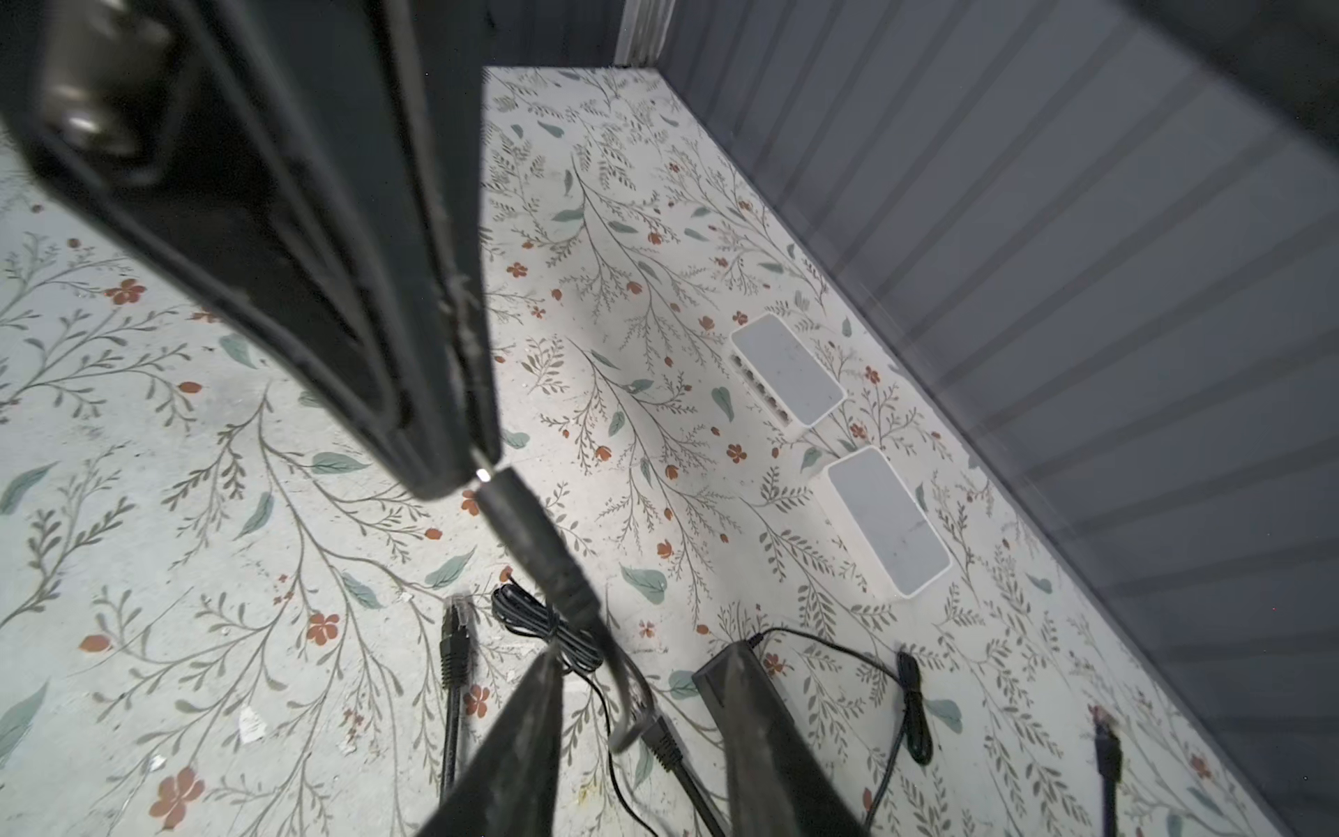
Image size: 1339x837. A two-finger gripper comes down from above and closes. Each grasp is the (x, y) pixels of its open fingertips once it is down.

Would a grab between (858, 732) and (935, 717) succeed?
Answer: Yes

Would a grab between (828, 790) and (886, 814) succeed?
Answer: No

